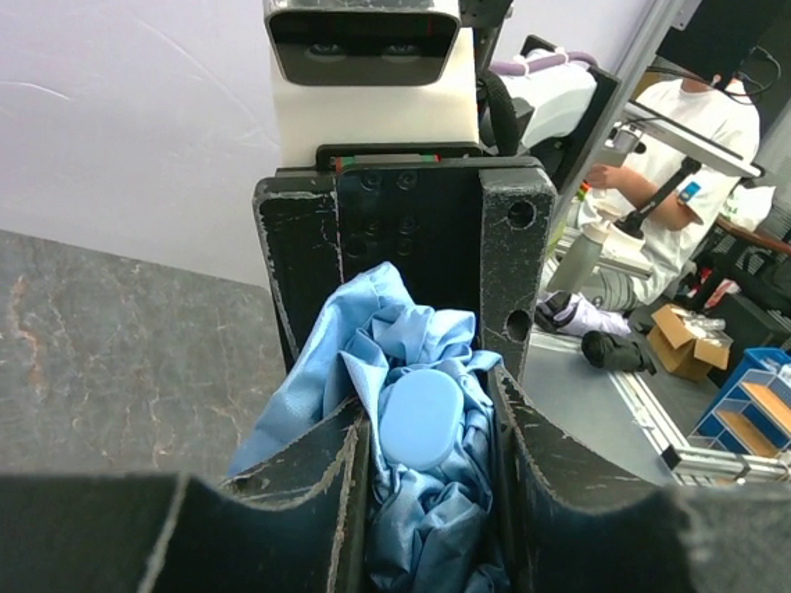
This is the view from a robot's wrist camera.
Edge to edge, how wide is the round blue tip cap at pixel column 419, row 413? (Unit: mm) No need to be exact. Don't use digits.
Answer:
sixteen millimetres
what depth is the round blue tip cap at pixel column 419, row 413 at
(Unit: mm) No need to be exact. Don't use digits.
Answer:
one hundred six millimetres
